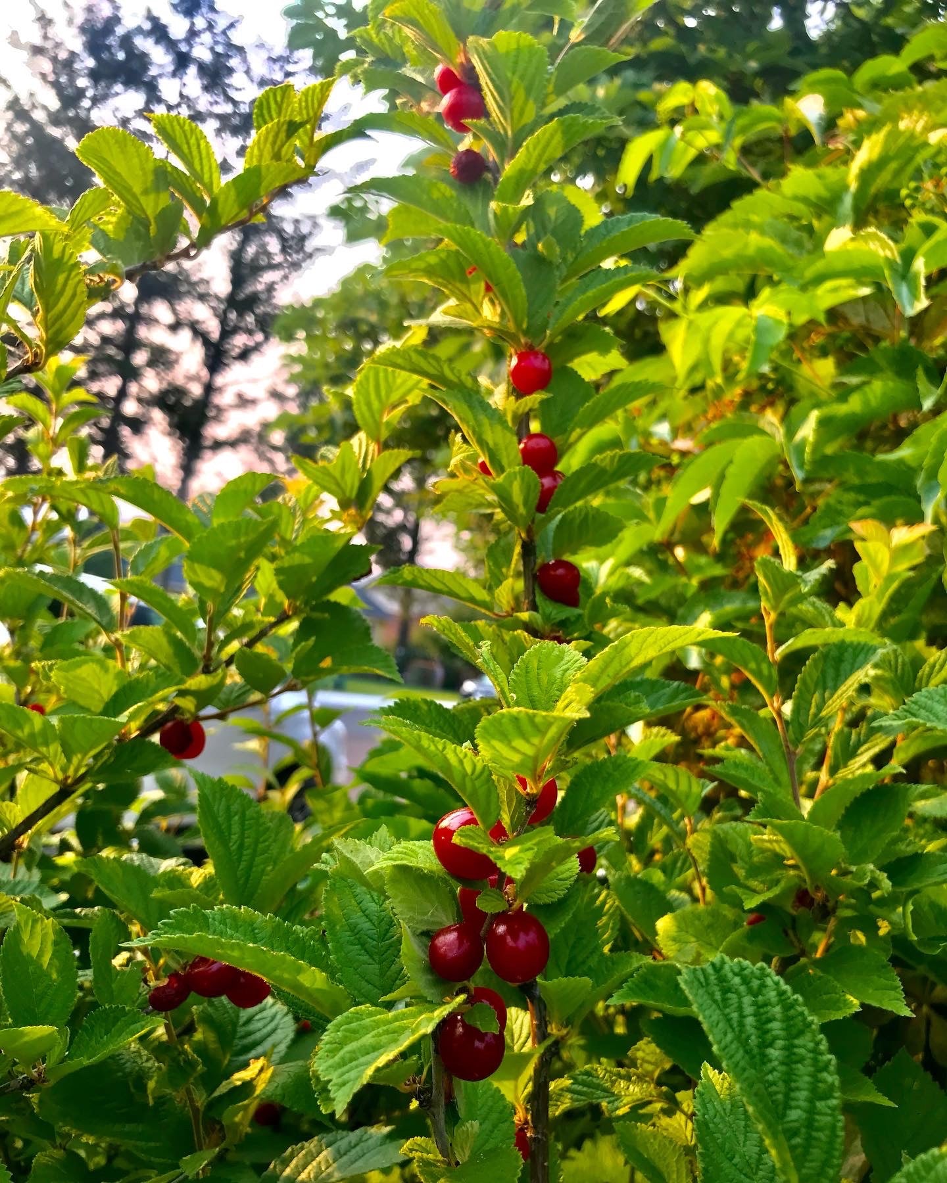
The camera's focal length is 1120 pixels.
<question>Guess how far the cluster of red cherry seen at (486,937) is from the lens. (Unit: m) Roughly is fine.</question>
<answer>The cluster of red cherry seen at (486,937) sits about 0.20 m away.</answer>
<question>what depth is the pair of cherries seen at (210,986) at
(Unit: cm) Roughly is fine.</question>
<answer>Close to 26 cm.</answer>
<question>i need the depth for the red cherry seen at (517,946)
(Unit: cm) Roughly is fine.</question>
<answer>The red cherry seen at (517,946) sits about 20 cm away.</answer>
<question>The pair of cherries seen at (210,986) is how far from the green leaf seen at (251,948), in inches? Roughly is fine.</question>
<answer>About 4 in apart.</answer>
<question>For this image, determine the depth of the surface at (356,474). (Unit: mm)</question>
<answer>Estimated at 358 mm.</answer>
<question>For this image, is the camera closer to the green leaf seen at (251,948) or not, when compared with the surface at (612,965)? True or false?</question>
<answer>true</answer>
